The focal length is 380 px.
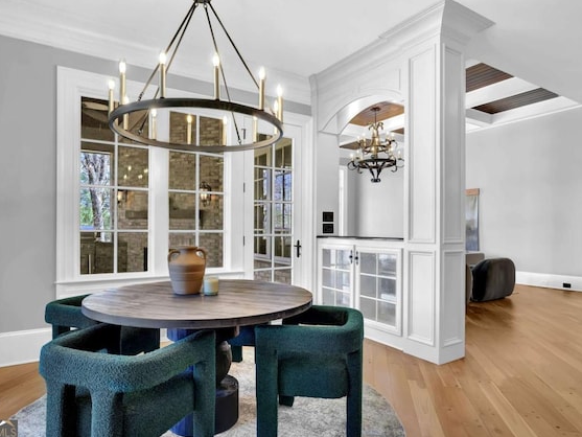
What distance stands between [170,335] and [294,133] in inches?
122

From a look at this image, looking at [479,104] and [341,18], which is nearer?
[341,18]

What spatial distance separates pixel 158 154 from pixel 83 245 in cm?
109

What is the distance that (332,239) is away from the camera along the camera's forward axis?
14.3ft

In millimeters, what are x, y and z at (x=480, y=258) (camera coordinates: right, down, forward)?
(3004, 640, 6023)

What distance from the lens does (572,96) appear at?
514 cm

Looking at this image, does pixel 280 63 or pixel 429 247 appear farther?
pixel 280 63

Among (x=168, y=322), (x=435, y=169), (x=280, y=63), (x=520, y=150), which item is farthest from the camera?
(x=520, y=150)

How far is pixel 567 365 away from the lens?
311cm

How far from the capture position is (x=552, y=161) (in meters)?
6.66

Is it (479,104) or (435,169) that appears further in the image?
(479,104)

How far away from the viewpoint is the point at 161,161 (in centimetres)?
371

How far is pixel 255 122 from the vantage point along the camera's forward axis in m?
2.40

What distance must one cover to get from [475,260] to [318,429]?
4769 millimetres

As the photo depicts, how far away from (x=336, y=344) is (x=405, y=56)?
2798mm

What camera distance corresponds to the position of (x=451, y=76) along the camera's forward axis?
10.5 ft

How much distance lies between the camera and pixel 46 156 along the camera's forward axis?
10.3ft

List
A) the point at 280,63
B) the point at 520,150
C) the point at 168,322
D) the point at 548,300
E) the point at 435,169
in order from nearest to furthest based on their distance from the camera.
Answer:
the point at 168,322
the point at 435,169
the point at 280,63
the point at 548,300
the point at 520,150

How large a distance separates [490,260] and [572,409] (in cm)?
352

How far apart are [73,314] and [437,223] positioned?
2.69 m

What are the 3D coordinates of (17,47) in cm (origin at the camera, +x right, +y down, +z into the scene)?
(-224, -140, 304)

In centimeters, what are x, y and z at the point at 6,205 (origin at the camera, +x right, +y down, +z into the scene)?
(-228, -10, 298)

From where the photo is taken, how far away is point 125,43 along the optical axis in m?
3.47
